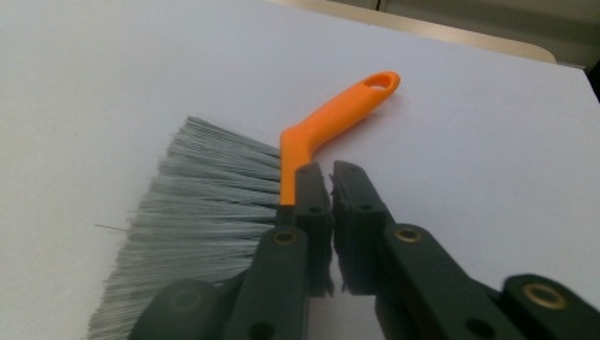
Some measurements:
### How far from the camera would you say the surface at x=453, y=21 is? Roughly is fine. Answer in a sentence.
The depth is 1.23 m.

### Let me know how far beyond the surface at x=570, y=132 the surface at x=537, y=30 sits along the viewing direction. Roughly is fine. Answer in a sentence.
Depth difference is 0.92 m.

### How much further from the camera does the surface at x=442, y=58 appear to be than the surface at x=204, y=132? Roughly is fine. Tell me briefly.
Estimated 0.09 m.

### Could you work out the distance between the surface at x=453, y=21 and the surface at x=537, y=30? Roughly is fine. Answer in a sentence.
It comes to 0.29 m.

